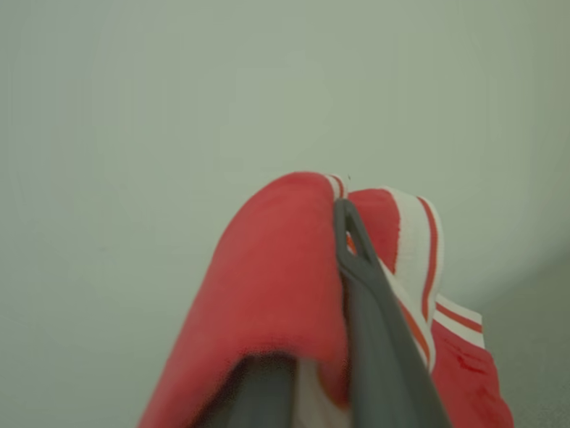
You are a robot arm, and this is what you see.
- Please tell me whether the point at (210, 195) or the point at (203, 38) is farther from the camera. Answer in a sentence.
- Between the point at (210, 195) and the point at (203, 38), the more distant from the lens is the point at (210, 195).
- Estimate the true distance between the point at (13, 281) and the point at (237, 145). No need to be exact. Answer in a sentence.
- Measured point to point, the point at (13, 281) and the point at (237, 145) are 29 cm apart.
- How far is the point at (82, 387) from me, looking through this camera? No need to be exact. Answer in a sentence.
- Relative to the camera, the point at (82, 387) sits at a depth of 48 cm.
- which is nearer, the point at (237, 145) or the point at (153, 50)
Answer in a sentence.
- Looking at the point at (237, 145) and the point at (153, 50), the camera sits closer to the point at (153, 50).
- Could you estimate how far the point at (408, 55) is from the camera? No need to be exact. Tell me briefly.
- The point at (408, 55) sits 44 cm from the camera.
